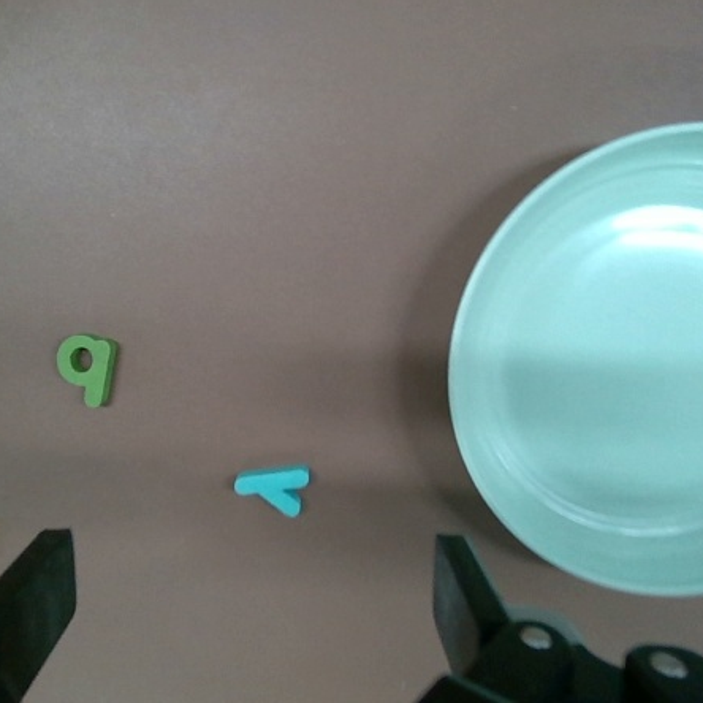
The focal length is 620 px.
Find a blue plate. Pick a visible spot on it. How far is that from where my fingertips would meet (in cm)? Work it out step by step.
Where the fingertips would meet: at (259, 548), depth ≈ 16.4 cm
Blue plate: at (624, 374), depth ≈ 27.3 cm
Forward = object depth − fingertip depth = 27.3 − 16.4 = 10.9 cm
Right of the fingertips ≈ 15.6 cm
Down from the fingertips ≈ -3.8 cm
Total distance = √(forward² + right² + down²) = √(10.9² + 15.6² + (-3.8)²) = 19.4 cm
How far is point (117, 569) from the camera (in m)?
0.30
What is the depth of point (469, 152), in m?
0.27
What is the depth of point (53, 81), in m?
0.27
